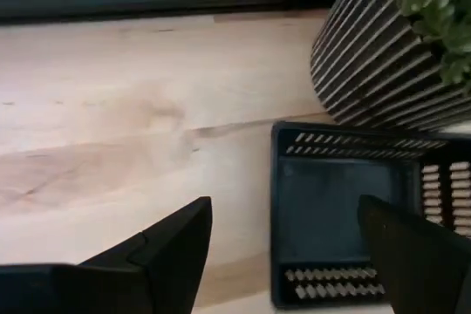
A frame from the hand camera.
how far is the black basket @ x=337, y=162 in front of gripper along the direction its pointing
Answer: The black basket @ x=337, y=162 lies ahead of the gripper tips, along the gripper axis, by 0.129 m.
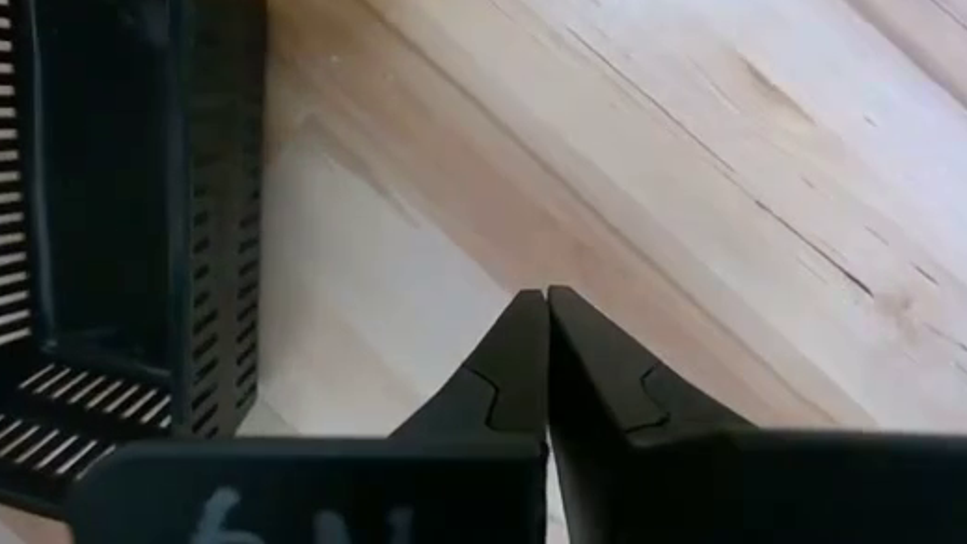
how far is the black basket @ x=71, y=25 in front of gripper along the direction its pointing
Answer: The black basket @ x=71, y=25 lies ahead of the gripper tips, along the gripper axis, by 0.100 m.
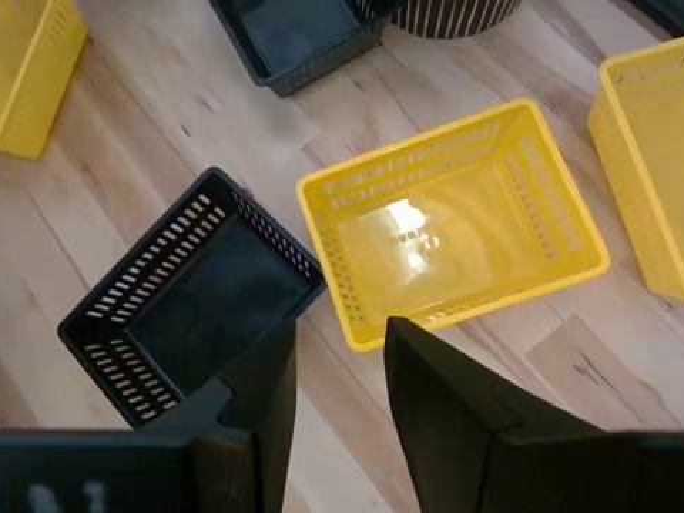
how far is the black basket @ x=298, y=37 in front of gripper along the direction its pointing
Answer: The black basket @ x=298, y=37 lies ahead of the gripper tips, along the gripper axis, by 0.316 m.
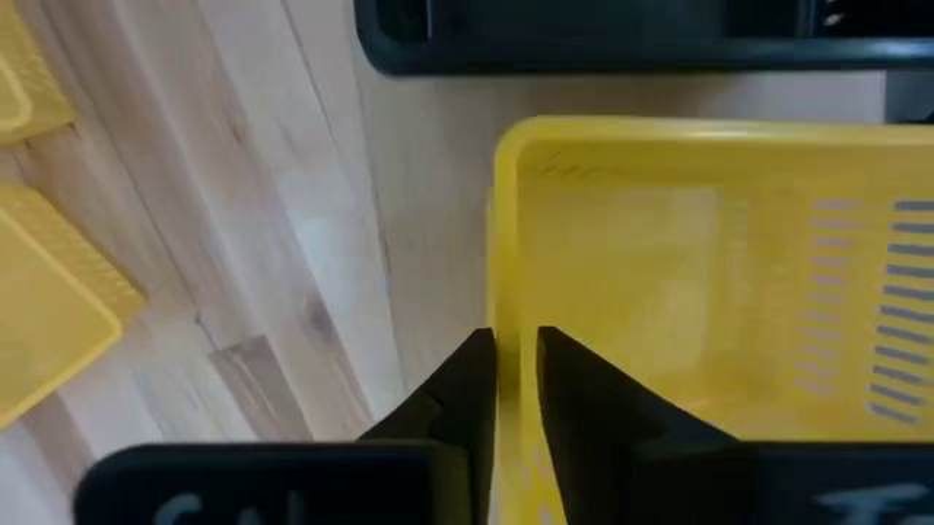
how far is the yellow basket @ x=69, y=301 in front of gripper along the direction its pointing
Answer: The yellow basket @ x=69, y=301 lies ahead of the gripper tips, along the gripper axis, by 0.168 m.
